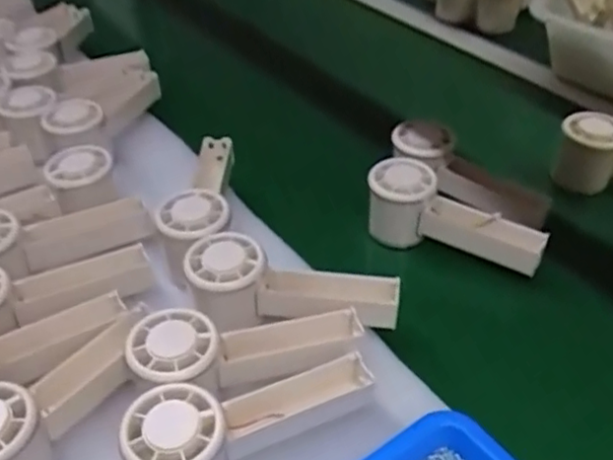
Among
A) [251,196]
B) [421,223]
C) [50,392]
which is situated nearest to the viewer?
[50,392]

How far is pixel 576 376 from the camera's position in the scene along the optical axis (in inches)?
22.91

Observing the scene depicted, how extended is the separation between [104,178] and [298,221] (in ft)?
3.284

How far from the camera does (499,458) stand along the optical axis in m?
0.384

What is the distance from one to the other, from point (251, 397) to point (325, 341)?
2.65 inches

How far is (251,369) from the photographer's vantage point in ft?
1.382

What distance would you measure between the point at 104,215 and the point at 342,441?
257mm

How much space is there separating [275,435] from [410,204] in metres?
0.223

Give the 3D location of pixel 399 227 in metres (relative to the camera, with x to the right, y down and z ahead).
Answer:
(0.079, -0.002, 0.548)

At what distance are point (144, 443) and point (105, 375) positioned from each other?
0.254ft

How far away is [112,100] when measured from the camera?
704 millimetres

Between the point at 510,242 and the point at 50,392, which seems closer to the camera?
the point at 50,392

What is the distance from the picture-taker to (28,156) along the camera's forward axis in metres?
0.594

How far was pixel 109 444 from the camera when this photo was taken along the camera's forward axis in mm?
402

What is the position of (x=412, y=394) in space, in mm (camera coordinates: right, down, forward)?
(75, 116, 456)

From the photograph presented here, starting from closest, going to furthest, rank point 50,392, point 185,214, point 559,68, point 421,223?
point 50,392 → point 185,214 → point 421,223 → point 559,68

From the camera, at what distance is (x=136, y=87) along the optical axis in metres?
0.689

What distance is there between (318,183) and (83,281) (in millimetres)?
1046

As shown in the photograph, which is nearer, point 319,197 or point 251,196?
point 251,196

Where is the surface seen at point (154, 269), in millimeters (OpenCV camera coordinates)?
(-114, 30, 484)

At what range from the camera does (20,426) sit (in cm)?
35.8

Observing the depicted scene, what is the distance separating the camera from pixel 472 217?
528mm

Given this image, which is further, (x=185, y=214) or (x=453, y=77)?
(x=453, y=77)
